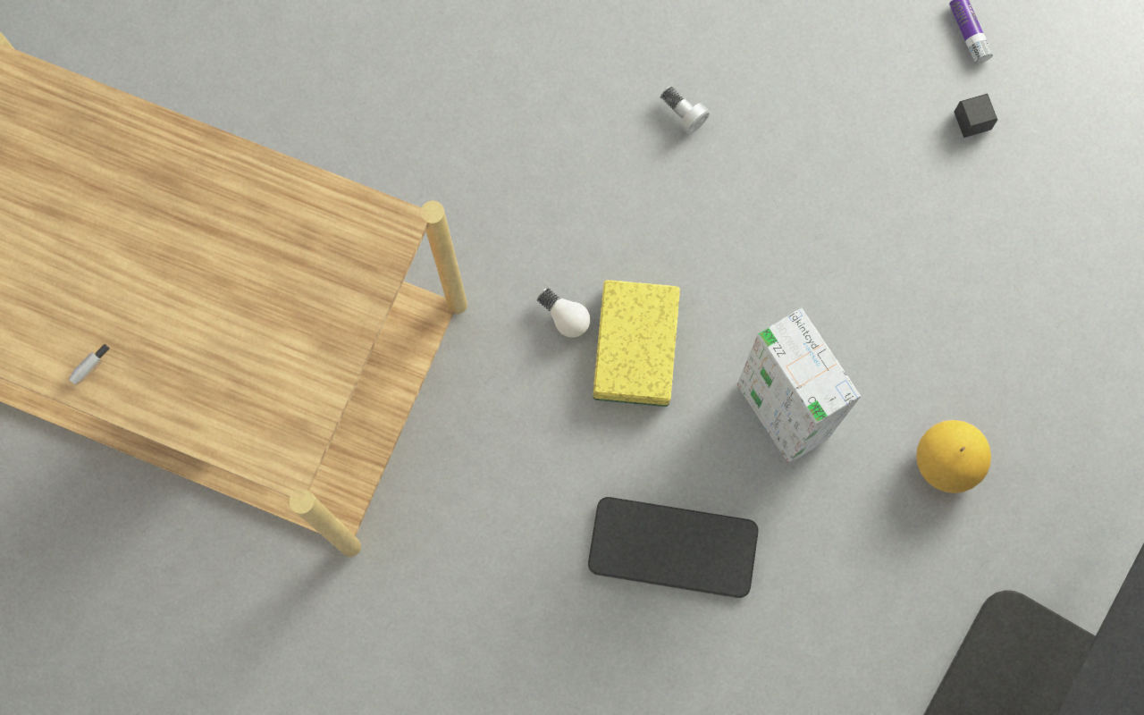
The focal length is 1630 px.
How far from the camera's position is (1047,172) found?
5.004 ft

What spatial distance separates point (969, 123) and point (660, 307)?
1.110ft

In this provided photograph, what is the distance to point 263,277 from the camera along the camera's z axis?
1232 millimetres

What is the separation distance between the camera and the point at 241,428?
1204mm

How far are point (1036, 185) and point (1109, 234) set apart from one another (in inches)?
3.18

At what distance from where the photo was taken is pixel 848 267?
150.4cm

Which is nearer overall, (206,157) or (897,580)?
(206,157)

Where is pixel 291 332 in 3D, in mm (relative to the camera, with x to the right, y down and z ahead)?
(-211, -19, 1222)

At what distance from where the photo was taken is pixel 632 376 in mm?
1452

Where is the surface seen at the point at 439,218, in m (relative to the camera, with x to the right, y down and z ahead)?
(-0.101, -0.106, 1.243)

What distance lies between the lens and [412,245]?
1.238 m

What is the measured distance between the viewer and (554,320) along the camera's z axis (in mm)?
1474

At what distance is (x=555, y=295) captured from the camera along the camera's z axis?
4.849ft

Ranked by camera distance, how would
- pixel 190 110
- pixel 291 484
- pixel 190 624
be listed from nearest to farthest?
pixel 291 484
pixel 190 624
pixel 190 110

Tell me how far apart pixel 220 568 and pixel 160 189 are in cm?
36.9

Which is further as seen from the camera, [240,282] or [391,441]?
[391,441]

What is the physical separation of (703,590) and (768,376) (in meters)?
0.209
